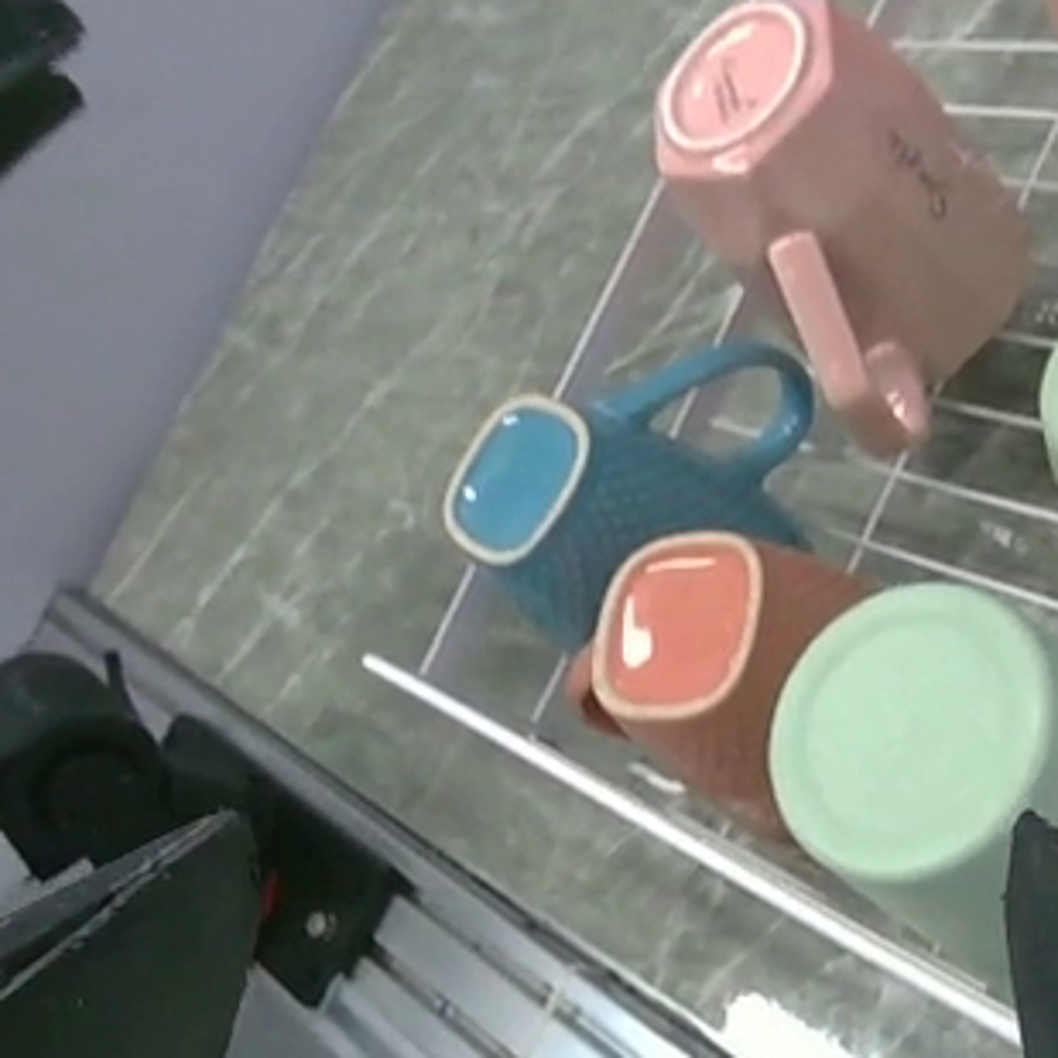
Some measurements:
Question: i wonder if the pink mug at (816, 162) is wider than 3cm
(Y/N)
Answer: Y.

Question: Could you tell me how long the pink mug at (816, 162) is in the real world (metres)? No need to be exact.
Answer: Probably 0.13m.

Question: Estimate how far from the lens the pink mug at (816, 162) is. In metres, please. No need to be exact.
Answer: Looks like 0.36m.

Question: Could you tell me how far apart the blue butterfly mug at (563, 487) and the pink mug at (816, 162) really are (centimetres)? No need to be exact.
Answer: Roughly 11cm.

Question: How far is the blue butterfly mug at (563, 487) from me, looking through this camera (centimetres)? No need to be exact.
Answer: It's about 37cm away.

